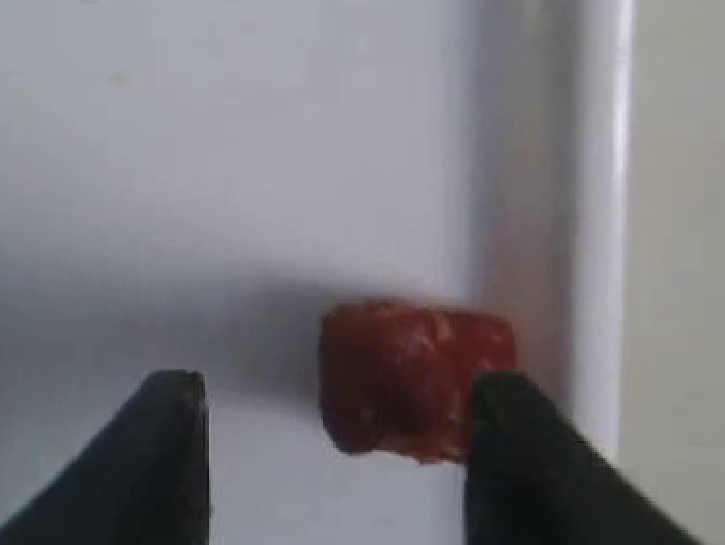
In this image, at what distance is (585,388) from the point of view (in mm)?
156

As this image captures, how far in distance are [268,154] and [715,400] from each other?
7.5 cm

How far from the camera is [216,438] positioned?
16.4 cm

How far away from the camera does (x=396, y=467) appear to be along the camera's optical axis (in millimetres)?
164

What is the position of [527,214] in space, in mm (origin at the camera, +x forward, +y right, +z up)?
(147, 24, 8)

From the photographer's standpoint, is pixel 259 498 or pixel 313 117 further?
pixel 259 498

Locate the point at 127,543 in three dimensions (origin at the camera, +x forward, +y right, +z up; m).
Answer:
(0.084, -0.019, -0.021)

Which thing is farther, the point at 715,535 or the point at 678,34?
the point at 715,535

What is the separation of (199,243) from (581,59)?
6.2 cm

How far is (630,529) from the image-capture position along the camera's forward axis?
87mm

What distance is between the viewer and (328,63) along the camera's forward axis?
0.143 meters

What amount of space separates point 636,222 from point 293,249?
5.0cm

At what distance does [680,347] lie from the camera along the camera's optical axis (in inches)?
5.99

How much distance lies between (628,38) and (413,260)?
0.044 metres

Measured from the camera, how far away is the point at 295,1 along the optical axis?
140 millimetres

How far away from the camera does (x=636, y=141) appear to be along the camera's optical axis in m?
0.142

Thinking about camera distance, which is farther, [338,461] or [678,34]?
[338,461]

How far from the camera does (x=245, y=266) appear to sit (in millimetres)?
154

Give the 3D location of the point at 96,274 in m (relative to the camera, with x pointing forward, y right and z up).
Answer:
(0.157, -0.041, 0.000)

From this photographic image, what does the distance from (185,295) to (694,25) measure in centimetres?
8.3

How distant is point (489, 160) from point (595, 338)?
0.031 metres
